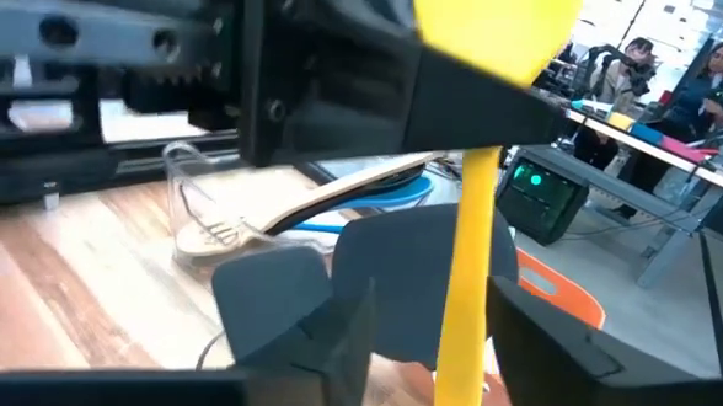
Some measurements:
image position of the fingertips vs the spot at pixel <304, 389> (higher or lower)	Higher.
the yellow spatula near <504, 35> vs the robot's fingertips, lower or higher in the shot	Higher.
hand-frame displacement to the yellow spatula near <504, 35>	Right 2 cm, up 6 cm, forward 2 cm.
